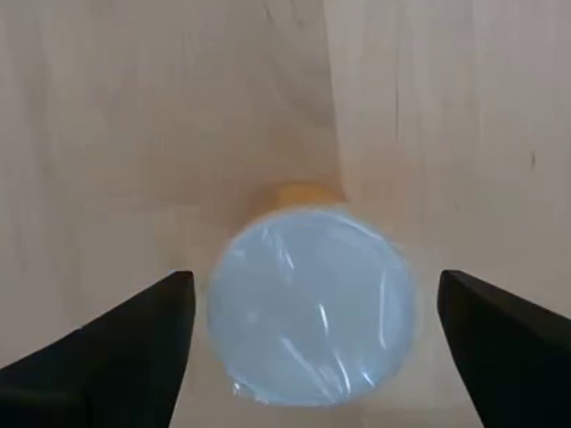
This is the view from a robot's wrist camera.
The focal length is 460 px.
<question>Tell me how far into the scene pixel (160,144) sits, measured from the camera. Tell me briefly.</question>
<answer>The camera is separated from pixel (160,144) by 6.3 inches.</answer>
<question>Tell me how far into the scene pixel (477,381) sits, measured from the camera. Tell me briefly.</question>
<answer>The camera is separated from pixel (477,381) by 3.6 inches.</answer>
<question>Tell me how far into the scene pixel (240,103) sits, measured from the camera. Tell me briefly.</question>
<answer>The camera is separated from pixel (240,103) by 6.2 inches.</answer>
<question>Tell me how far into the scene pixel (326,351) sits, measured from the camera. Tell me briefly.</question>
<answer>The camera is separated from pixel (326,351) by 4.1 inches.</answer>
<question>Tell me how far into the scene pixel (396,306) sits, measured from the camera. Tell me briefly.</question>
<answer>The camera is separated from pixel (396,306) by 4.1 inches.</answer>
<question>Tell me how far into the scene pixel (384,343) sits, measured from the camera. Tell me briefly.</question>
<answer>The camera is separated from pixel (384,343) by 4.1 inches.</answer>
